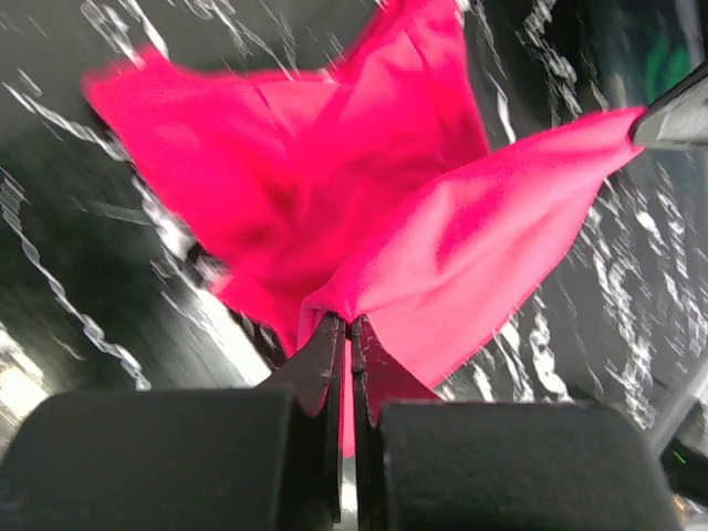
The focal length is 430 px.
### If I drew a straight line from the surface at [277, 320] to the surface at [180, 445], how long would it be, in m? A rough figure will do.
Looks like 0.20 m.

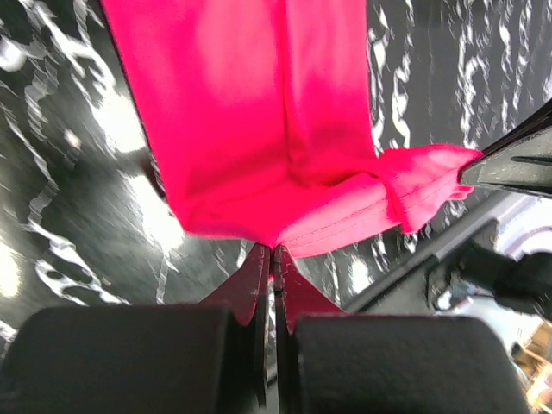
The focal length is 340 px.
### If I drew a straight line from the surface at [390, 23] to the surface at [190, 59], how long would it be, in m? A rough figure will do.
Looks like 0.20 m.

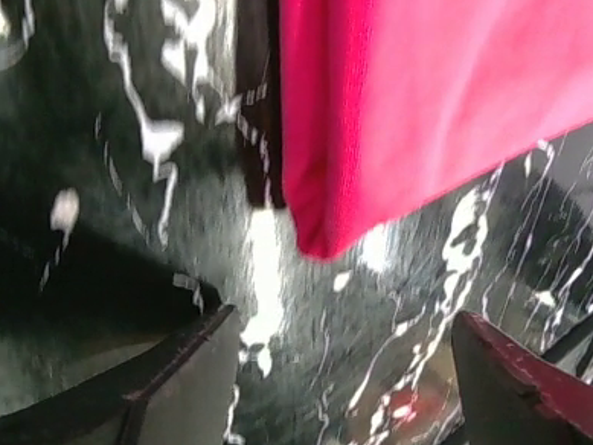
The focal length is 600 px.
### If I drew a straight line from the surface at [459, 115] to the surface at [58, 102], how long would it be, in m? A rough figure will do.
Looks like 0.09 m.

